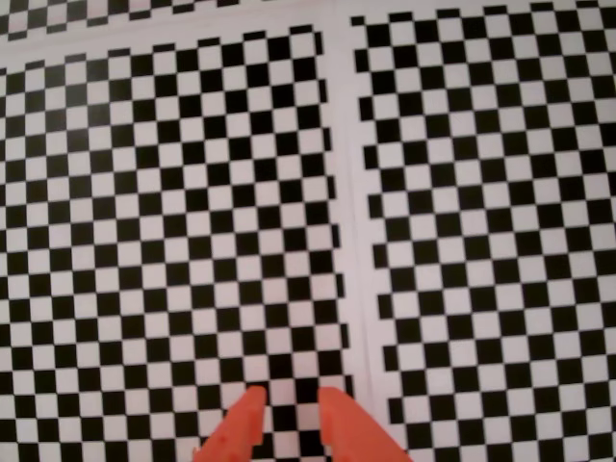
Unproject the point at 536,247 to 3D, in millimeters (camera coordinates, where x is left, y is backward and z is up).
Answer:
(-56, -81, -3)

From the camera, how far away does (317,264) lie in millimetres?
82

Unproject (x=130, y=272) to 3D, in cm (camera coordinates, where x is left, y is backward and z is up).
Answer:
(4.3, -8.3, -0.9)

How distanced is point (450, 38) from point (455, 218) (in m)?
0.044

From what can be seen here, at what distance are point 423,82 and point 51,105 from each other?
9.2 centimetres

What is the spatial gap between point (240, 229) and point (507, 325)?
0.069 m

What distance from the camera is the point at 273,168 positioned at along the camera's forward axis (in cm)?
8.2

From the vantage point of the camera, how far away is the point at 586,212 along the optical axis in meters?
0.081

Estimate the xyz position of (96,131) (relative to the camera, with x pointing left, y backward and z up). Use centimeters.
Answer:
(5.2, -8.3, 2.6)

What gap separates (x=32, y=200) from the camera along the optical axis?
8.3cm

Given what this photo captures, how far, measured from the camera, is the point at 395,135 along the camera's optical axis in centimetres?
8.2

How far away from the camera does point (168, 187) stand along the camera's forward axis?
8.3 centimetres

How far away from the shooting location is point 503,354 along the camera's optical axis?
0.081 m

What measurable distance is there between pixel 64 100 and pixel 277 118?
0.176 ft

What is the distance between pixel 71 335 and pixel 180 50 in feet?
0.248

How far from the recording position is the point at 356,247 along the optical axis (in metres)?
0.082

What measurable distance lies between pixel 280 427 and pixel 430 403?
3.7cm

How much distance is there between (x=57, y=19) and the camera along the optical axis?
8.3cm
